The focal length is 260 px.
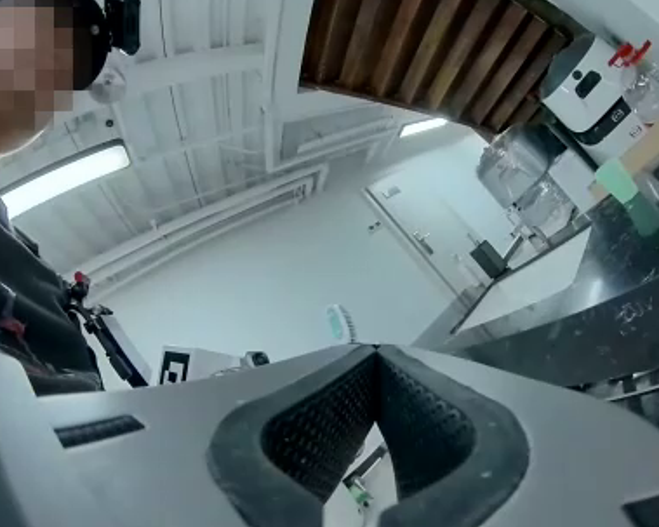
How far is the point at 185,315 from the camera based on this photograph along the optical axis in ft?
7.869

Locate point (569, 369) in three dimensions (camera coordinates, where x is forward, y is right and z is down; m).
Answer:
(0.323, 0.383, 0.200)

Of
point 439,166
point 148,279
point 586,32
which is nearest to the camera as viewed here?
point 586,32

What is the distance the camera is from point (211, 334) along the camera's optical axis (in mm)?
2380

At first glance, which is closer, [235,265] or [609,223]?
[609,223]

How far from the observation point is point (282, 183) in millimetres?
2547

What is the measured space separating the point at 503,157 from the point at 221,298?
2679 mm

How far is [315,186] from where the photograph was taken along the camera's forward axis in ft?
9.670

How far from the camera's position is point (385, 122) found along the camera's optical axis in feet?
8.936

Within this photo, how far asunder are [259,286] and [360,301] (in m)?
1.017

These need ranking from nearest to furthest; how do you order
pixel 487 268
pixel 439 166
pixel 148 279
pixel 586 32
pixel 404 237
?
1. pixel 487 268
2. pixel 586 32
3. pixel 148 279
4. pixel 404 237
5. pixel 439 166

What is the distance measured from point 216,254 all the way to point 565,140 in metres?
3.531

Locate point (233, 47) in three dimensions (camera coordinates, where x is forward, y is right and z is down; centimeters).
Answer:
(136.6, -70.7, -138.8)

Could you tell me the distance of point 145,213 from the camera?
2.158 metres

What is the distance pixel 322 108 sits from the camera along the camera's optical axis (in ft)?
6.756

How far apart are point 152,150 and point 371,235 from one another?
7.638ft

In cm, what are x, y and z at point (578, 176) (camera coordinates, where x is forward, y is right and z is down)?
(84.4, 116.1, -36.3)

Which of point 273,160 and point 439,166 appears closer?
point 273,160

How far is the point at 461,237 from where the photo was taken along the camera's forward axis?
125.14 inches

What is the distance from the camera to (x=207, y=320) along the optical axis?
2420 millimetres

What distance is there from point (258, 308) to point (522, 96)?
3.303 meters

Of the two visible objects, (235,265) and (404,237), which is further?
(404,237)

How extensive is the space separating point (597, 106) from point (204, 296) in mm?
3279
